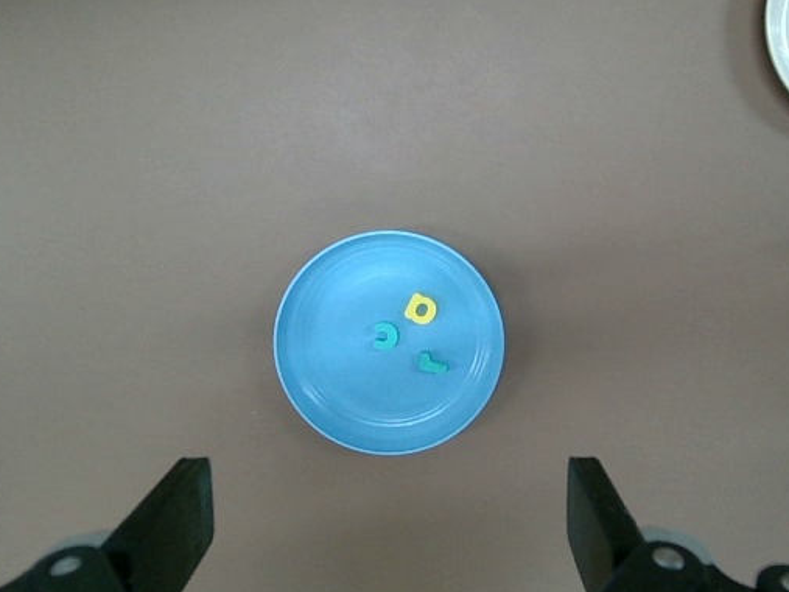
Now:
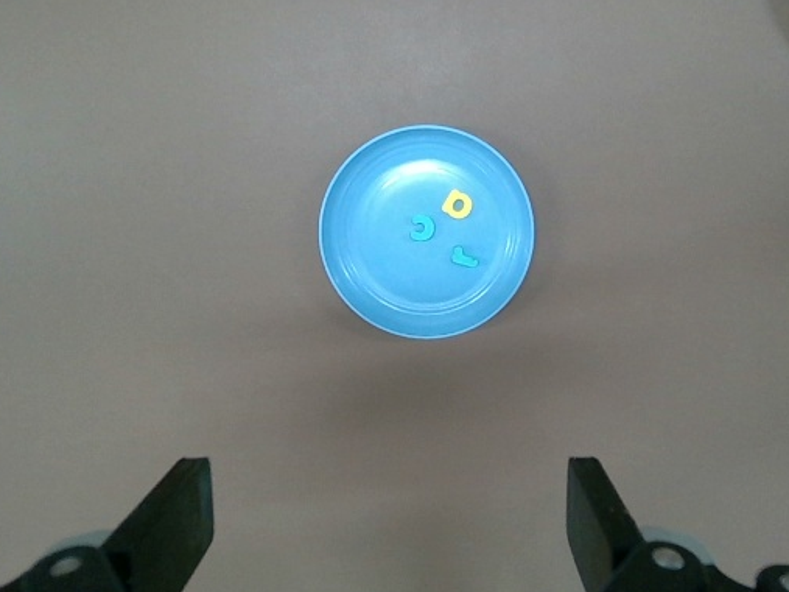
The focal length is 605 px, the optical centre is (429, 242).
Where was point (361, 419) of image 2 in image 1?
[334, 540]
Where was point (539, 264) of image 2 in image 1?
[512, 362]
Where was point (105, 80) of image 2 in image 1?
[35, 201]
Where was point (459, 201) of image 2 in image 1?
[422, 306]
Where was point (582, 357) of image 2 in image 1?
[565, 457]
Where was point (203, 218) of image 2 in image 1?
[149, 340]
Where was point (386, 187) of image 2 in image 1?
[344, 294]
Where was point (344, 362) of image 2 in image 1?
[312, 481]
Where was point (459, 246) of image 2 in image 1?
[426, 352]
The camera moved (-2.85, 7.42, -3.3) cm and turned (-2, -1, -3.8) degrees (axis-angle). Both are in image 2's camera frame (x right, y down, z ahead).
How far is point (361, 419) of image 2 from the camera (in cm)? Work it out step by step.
Same point in image 1: (334, 540)
Lens distortion: small
Without the rotation = (334, 540) rotated by (2, 1, 3.8) degrees = (328, 507)
Parallax in y = 507 − 419 = 88 px
Pixels from centre = 507 − 242 = 265 px
Depth = (focal length × move down − pixels from centre × move ahead) / parallax = (605 × 7.42 − 265 × (-3.3)) / 88 = (4489.1 − (-874.5)) / 88 = 5363.6 / 88 = 61.0 cm
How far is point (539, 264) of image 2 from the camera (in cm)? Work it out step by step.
Same point in image 1: (512, 362)
Lens distortion: small
Without the rotation = (512, 362) rotated by (2, 1, 3.8) degrees = (515, 346)
Parallax in y = 346 − 264 = 82 px
Pixels from centre = 346 − 242 = 104 px
Depth = (focal length × move down − pixels from centre × move ahead) / parallax = (605 × 7.42 − 104 × (-3.3)) / 82 = (4489.1 − (-343.2)) / 82 = 4832.3 / 82 = 58.9 cm
